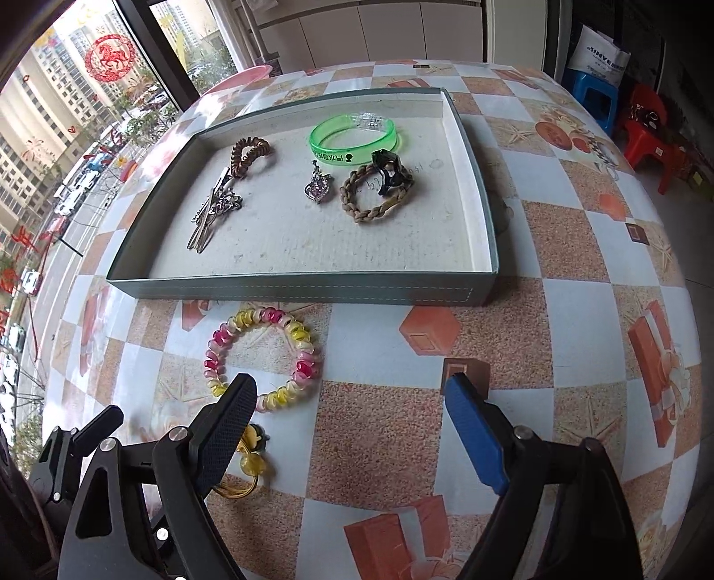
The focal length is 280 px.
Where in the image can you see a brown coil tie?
[250,151]

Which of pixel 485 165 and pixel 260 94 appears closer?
pixel 485 165

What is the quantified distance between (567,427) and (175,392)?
0.795ft

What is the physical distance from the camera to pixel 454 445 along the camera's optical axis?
114 millimetres

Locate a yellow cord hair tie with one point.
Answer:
(248, 451)

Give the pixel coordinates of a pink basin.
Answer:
(236,77)

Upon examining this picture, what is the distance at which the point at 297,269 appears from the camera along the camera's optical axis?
16.9 centimetres

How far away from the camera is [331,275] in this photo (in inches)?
4.92

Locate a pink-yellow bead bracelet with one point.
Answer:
(263, 357)

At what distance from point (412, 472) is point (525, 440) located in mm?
66

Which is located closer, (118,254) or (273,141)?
(118,254)

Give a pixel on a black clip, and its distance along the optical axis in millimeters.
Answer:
(384, 162), 162 millimeters

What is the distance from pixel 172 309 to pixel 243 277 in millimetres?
99

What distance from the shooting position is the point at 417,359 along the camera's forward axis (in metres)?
0.14

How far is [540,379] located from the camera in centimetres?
11.6

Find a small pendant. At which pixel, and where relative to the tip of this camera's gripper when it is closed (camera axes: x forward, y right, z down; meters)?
[318,185], offset (0.059, -0.024, -0.124)

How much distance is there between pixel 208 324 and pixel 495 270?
175mm

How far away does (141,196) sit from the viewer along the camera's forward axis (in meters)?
0.27

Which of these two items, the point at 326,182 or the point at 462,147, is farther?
the point at 326,182

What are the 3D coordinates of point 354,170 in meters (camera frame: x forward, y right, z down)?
(0.185, 0.004, -0.099)

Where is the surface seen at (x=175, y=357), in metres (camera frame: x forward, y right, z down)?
(0.165, -0.125, 0.038)

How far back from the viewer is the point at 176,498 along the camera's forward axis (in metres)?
0.04

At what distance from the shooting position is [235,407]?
0.09 meters
